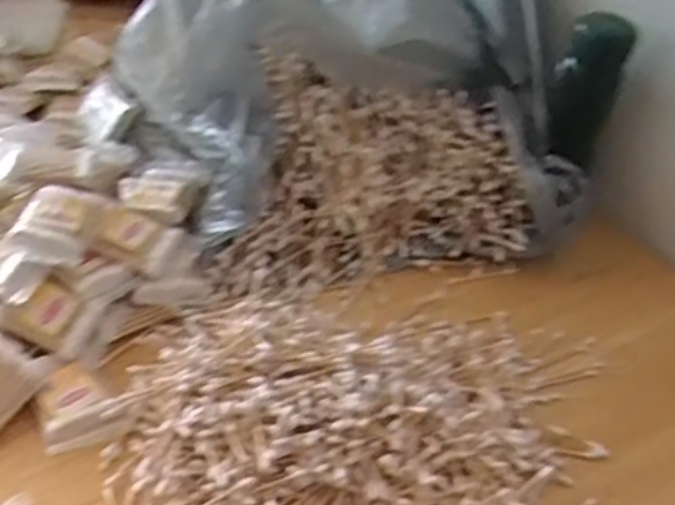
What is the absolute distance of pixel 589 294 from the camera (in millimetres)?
694

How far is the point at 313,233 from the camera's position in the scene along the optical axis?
0.703 m

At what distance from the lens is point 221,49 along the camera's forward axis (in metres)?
0.701

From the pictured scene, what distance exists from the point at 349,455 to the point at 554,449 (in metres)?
0.154

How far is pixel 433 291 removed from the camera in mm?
674

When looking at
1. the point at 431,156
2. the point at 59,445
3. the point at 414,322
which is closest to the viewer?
the point at 59,445

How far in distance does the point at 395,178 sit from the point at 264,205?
0.116m

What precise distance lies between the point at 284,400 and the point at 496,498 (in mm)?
154

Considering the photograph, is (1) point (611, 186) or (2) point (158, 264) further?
(1) point (611, 186)

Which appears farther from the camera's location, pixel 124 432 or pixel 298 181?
pixel 298 181

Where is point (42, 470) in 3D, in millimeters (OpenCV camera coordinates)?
(-202, 149, 532)

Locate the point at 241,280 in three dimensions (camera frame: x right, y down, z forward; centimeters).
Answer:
(-7.9, 2.4, 66.5)

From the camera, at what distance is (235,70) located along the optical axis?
70.8cm

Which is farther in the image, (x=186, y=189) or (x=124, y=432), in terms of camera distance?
(x=186, y=189)

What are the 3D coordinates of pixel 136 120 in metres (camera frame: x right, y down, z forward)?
(-0.191, -0.125, 0.771)

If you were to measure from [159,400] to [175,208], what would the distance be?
0.179 metres

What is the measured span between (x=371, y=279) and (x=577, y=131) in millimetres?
211

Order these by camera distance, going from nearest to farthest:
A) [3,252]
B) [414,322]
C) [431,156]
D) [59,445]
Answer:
[59,445] < [3,252] < [414,322] < [431,156]

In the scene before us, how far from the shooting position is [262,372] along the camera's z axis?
0.579m

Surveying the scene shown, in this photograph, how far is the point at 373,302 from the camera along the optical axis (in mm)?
676

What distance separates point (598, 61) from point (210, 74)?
0.317 m

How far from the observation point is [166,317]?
0.636 m

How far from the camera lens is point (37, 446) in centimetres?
54.3
